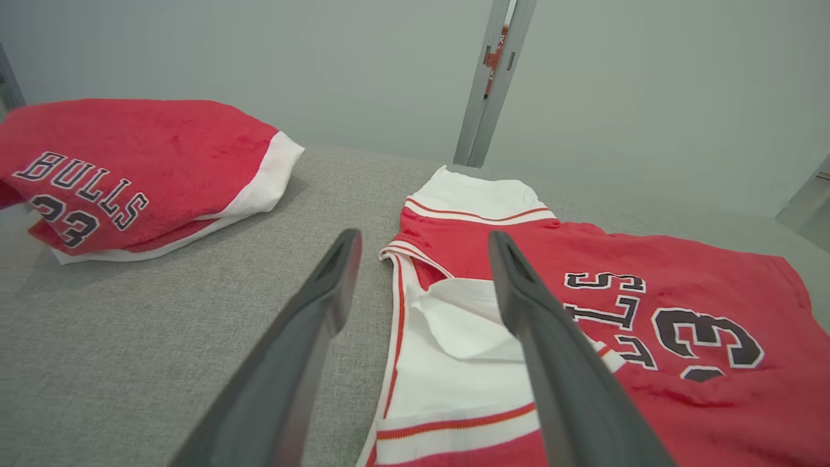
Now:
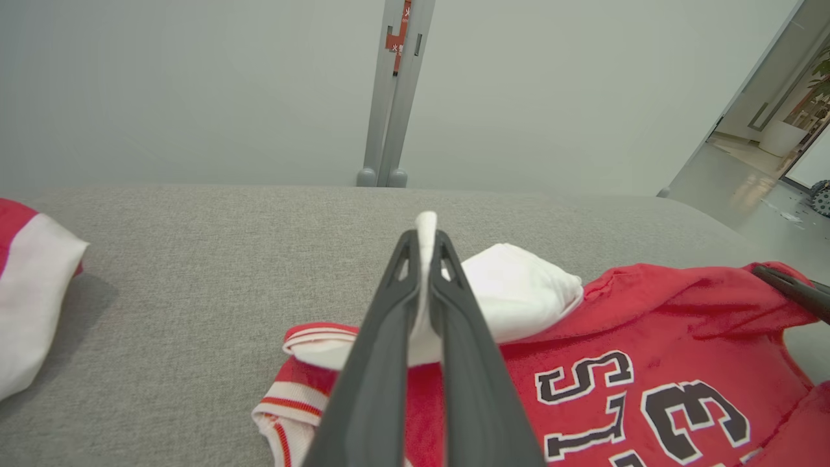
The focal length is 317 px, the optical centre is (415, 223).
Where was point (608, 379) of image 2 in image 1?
[622, 286]
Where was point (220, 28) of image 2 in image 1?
[362, 47]
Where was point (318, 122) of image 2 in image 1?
[421, 123]
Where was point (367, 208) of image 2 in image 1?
[456, 172]
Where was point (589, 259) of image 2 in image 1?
[638, 230]
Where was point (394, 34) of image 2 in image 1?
[491, 52]
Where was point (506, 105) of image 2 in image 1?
[588, 117]
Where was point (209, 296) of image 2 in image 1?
[357, 195]
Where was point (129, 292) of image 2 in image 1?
[314, 185]
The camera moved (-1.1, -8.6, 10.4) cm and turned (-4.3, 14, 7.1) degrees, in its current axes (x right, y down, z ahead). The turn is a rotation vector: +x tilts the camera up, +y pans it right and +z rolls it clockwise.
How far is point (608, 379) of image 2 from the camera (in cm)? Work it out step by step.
In image 1: (622, 286)
Lens distortion: small
Corrected for the turn = (622, 286) rotated by (4.3, -14, -7.1) degrees = (528, 237)
Shift in y = 237 − 379 = -142 px
Pixels from centre = 237 − 223 = 14 px
Depth = (focal length × move down − pixels from centre × move ahead) ÷ shift = (317 × (-8.6) − 14 × 10.4) ÷ (-142) = (-2726.2 − 145.6) ÷ (-142) = -2871.8 ÷ (-142) = 20.2 cm
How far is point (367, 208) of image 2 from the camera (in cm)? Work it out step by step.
In image 1: (456, 172)
Lens distortion: small
Corrected for the turn = (456, 172) rotated by (4.3, -14, -7.1) degrees = (370, 147)
Shift in y = 147 − 208 = -61 px
Pixels from centre = 147 − 223 = -76 px
Depth = (focal length × move down − pixels from centre × move ahead) ÷ shift = (317 × (-8.6) − (-76) × 10.4) ÷ (-61) = (-2726.2 − (-790.4)) ÷ (-61) = -1935.8 ÷ (-61) = 31.7 cm
